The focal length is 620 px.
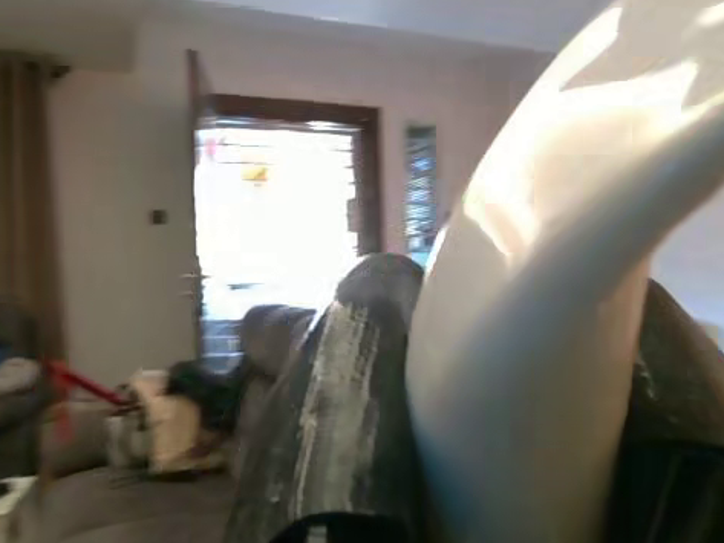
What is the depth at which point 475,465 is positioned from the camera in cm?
5.7

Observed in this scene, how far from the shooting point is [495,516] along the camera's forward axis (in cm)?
5.9

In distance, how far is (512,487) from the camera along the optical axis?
0.057m

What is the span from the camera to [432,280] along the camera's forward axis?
2.36 inches

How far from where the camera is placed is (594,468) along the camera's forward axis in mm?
58

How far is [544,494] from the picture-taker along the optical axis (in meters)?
0.058

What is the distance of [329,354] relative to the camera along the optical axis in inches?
2.51

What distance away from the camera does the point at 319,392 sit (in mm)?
61
